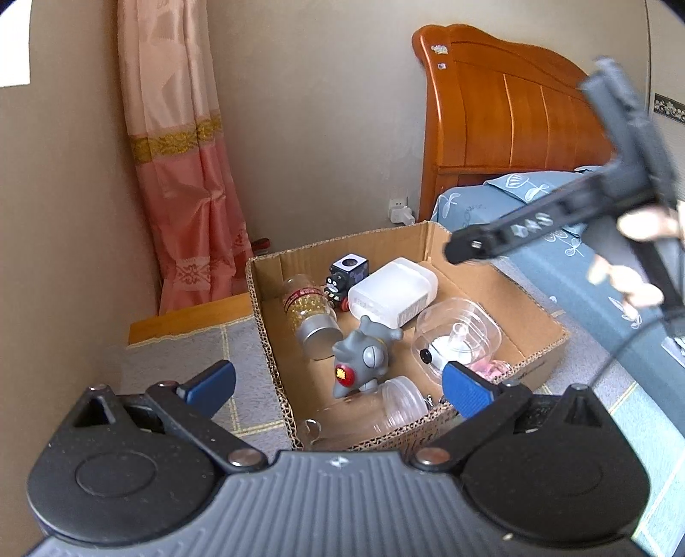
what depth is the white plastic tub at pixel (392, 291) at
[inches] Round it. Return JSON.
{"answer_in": 13}

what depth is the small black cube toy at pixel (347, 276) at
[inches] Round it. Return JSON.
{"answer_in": 13}

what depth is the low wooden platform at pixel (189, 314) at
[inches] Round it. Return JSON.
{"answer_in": 15}

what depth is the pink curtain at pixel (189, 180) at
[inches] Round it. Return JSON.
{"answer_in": 25}

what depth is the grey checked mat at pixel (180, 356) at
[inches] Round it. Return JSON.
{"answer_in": 13}

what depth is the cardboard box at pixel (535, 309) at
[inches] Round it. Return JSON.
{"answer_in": 11}

